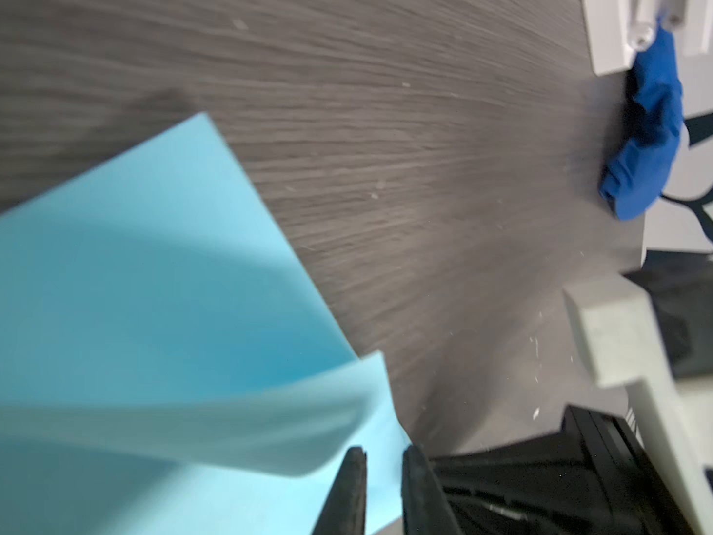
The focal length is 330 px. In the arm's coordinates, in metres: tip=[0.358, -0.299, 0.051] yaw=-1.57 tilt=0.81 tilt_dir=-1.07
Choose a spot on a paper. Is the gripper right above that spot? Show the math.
Paper: pixel (105, 304)
Spot straight below the gripper: (311, 420)
Offset right in the picture ≈ -0.055 m
Offset up in the picture ≈ 0.048 m
Picture right, in the arm's axes = (cos(yaw), sin(yaw)) = (cos(-1.57), sin(-1.57)) = (0.001, -1.000)
Picture up, in the arm's axes = (-sin(yaw), cos(yaw)) = (1.000, 0.001)
Move = offset right × picture right + offset up × picture up = -0.055 × (0.001, -1.000) + 0.048 × (1.000, 0.001) = (0.048, 0.055) m
New position = tip + move = (0.358, -0.299) + (0.048, 0.055) = (0.406, -0.244) m
Distance to move = √(0.048² + 0.055²) = 0.073 m
Lined up (within 0.02 m)? 0.073 ≥ 0.02, so no
